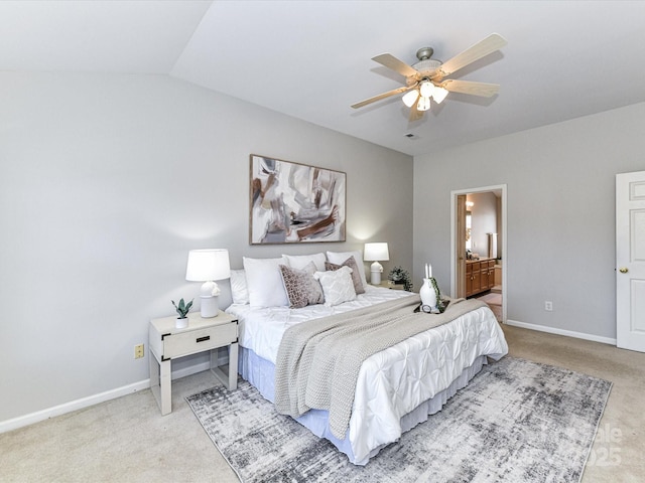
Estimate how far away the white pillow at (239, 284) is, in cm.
294.5
